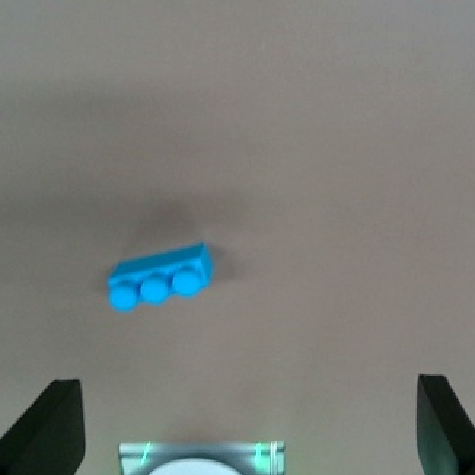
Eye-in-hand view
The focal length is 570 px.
Which half, bottom or top, does the blue three-stud brick at (159, 276) occupy after the frame is given a three-quarter turn clockwise?
=> Bottom.
Pushing it away from the image centre, which direction does the blue three-stud brick at (159, 276) go: right or left?
=> Left.
